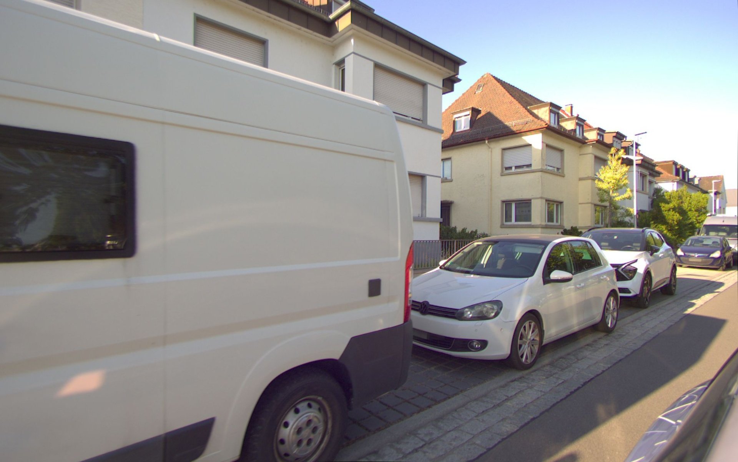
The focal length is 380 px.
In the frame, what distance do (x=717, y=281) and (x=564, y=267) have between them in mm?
11399

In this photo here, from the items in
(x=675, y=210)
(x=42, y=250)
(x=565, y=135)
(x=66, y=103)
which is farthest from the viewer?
(x=675, y=210)

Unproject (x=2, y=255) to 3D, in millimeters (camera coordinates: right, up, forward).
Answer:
(-1299, -99, 1371)

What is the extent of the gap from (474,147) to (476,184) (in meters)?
2.25

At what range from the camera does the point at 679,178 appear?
140 feet

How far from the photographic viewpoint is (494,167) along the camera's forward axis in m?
23.1

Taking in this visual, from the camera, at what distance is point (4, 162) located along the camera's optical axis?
1414 millimetres

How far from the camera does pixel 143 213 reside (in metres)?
1.63

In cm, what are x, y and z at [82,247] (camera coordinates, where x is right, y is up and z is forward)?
(-111, -8, 150)

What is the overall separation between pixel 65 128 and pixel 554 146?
959 inches

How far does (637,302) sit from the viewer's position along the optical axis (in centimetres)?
781

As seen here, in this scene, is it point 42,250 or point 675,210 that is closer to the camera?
point 42,250

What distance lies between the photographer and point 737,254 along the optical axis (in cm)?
1834

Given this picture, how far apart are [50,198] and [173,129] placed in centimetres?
56

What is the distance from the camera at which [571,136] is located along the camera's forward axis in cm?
2267

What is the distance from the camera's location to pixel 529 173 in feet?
70.7

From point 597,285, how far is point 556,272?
1258 millimetres

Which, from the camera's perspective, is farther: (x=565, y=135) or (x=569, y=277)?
(x=565, y=135)

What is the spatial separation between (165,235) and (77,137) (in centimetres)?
50

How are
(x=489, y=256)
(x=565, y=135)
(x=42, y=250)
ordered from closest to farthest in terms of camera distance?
1. (x=42, y=250)
2. (x=489, y=256)
3. (x=565, y=135)

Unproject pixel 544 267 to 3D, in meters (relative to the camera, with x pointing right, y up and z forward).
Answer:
(2.22, -0.48, 4.70)

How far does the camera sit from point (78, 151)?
5.10ft
